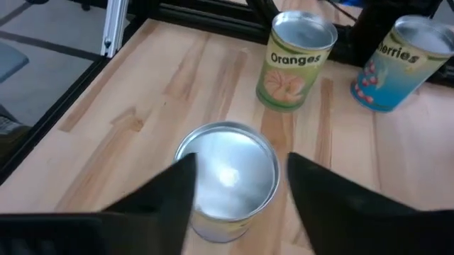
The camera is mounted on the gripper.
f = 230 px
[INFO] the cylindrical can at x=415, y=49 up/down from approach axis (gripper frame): 0.05 m up.
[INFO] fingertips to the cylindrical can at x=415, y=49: 0.25 m.
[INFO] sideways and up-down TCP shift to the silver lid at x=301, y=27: 0.07 m right / 0.07 m up.
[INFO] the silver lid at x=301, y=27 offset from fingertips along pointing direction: 0.17 m.
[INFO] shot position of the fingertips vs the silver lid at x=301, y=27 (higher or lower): Lower.
